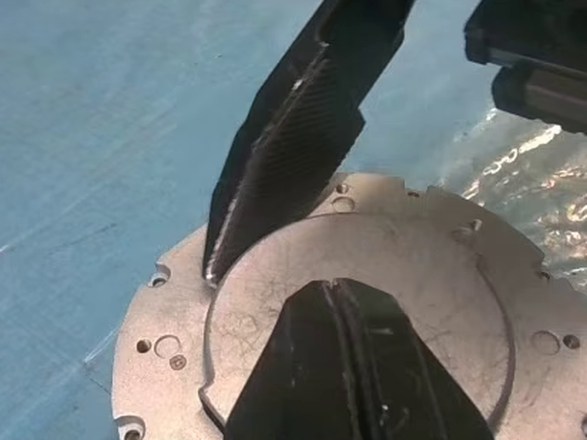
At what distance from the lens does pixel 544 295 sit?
0.112 meters

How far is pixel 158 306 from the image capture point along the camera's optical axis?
0.381 ft

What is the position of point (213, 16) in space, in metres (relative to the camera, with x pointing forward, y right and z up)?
(0.288, -0.041, 0.103)

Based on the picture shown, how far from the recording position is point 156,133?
8.74 inches

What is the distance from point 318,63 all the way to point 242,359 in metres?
0.061

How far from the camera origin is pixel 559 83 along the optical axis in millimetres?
110

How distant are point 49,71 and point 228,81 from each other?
0.295ft

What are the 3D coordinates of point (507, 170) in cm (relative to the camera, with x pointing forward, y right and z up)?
(19.4, 7.2, 1.7)

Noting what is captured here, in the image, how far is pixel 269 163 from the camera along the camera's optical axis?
11.3 centimetres

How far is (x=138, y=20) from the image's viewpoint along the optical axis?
29.2 cm

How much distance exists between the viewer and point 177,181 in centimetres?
20.1

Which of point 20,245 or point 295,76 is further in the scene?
point 20,245

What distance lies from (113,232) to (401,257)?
0.109 meters

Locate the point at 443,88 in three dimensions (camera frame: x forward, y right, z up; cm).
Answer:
(23.0, 6.0, 5.2)

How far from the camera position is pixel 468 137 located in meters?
0.207

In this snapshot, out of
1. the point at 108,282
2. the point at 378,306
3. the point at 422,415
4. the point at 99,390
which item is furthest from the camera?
the point at 108,282

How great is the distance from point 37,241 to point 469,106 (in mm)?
165

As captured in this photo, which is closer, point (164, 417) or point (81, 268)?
point (164, 417)

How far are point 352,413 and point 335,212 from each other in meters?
0.069

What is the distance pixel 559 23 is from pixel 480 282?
0.165 feet

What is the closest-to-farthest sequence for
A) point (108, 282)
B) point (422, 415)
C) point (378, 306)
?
point (422, 415), point (378, 306), point (108, 282)

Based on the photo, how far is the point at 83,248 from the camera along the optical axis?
0.593 ft

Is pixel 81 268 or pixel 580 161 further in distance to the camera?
pixel 580 161
